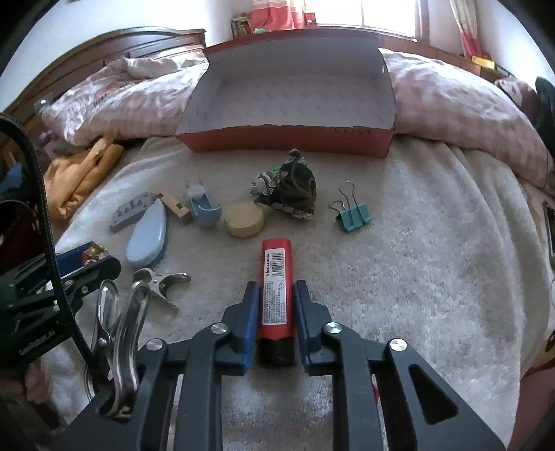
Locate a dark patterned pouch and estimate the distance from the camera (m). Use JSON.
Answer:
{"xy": [291, 191], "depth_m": 0.152}

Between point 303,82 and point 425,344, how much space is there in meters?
0.359

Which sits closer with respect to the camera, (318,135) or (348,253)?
(348,253)

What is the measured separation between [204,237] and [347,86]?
29.2cm

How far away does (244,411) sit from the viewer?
8.1 centimetres

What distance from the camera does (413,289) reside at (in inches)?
4.59

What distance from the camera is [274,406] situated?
3.25 inches

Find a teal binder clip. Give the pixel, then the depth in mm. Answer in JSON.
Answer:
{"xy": [353, 215], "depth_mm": 154}

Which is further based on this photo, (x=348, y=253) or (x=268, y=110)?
(x=268, y=110)

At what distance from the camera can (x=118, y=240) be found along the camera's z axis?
186 mm

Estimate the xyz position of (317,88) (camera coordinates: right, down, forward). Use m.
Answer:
(0.061, -0.218, 0.265)

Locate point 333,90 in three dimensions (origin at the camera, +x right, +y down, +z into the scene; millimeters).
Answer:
(82, -213, 258)

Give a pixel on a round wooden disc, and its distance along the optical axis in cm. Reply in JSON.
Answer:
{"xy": [244, 218], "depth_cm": 16.1}

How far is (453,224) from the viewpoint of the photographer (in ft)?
0.467

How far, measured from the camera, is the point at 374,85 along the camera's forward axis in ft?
0.802

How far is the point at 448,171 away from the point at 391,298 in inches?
7.04

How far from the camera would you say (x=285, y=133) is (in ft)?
0.714

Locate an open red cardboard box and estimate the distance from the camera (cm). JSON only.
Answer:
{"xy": [287, 138], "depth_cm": 22.5}

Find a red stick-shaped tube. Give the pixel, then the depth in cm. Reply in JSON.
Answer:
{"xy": [276, 288], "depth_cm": 11.7}

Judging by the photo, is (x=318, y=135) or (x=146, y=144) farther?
(x=146, y=144)

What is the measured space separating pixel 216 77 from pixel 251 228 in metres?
0.321

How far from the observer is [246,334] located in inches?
3.00
